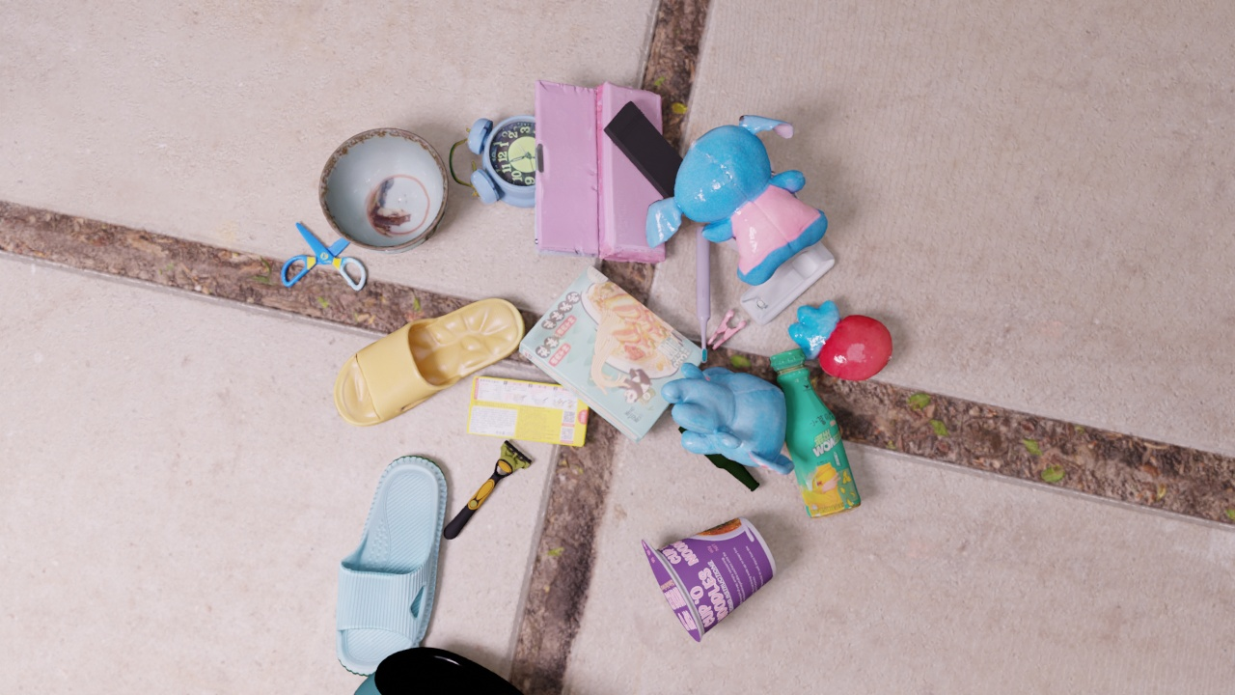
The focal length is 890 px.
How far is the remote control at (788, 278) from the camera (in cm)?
115.6
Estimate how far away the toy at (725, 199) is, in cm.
108.1
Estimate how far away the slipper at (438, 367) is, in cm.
111.8
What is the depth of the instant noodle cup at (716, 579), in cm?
107.4
